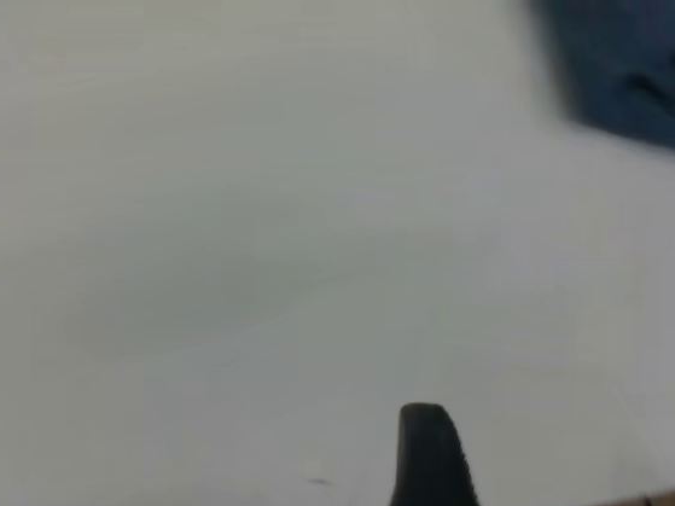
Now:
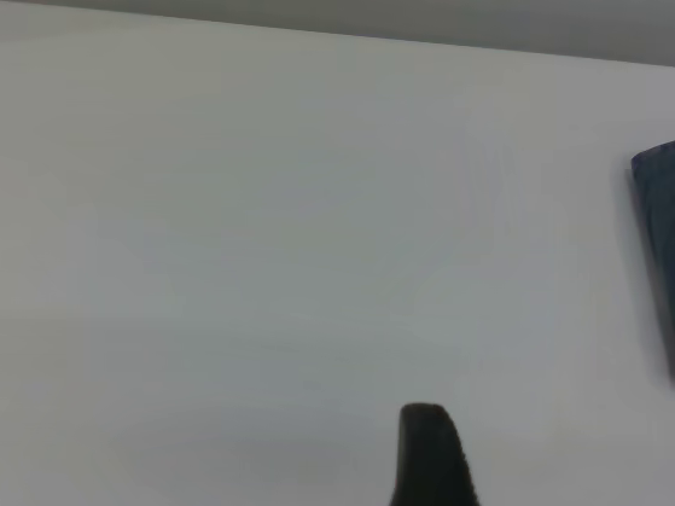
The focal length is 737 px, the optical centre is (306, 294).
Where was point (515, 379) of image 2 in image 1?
[393, 176]
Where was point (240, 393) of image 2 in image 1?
[92, 272]
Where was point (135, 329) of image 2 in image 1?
out of view
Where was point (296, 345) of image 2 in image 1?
[142, 199]
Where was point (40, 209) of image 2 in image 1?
out of view
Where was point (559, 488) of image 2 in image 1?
[457, 284]
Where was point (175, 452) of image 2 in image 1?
[36, 360]
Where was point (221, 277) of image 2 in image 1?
[29, 134]
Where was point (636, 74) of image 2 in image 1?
out of view
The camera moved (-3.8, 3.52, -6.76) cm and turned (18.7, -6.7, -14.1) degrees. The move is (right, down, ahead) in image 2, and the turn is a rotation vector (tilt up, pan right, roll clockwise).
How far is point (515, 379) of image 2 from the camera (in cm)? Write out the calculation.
In image 1: (393, 176)
Lens distortion: small
Without the rotation = (393, 176) rotated by (-18.7, 6.7, 14.1) degrees = (480, 453)
Disparity in y = 453 - 379 = 74 px
Pixels from centre = 453 - 294 = 159 px
Depth = (focal length * move down - pixels from centre * move ahead) / disparity = (737 * 3.52 - 159 * (-6.76)) / 74 = (2594.24 - (-1074.84)) / 74 = 3669.08 / 74 = 49.6 cm
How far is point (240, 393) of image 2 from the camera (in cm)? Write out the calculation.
In image 1: (92, 272)
Lens distortion: small
Without the rotation = (92, 272) rotated by (-18.7, 6.7, 14.1) degrees = (159, 472)
Disparity in x = 159 - 240 = -81 px
Pixels from centre = 159 - 306 = -147 px
Depth = (focal length * move right - pixels from centre * move ahead) / disparity = (737 * (-3.8) - (-147) * (-6.76)) / (-81) = (-2800.6 - 993.72) / (-81) = -3794.32 / (-81) = 46.8 cm
